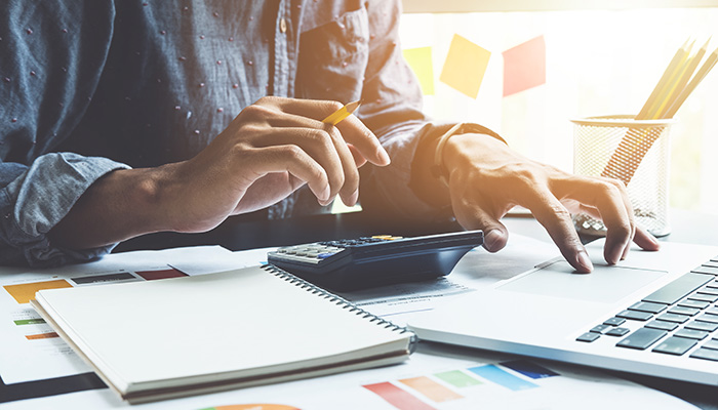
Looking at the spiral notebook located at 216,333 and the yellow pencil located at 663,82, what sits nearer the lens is the spiral notebook.
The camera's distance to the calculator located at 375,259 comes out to 676 millimetres.
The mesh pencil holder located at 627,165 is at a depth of 897 millimetres.
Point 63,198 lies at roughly 763 millimetres from the camera.
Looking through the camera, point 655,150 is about 898 millimetres away.
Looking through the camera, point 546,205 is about 786 millimetres away.
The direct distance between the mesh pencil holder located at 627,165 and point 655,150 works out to 26 millimetres.
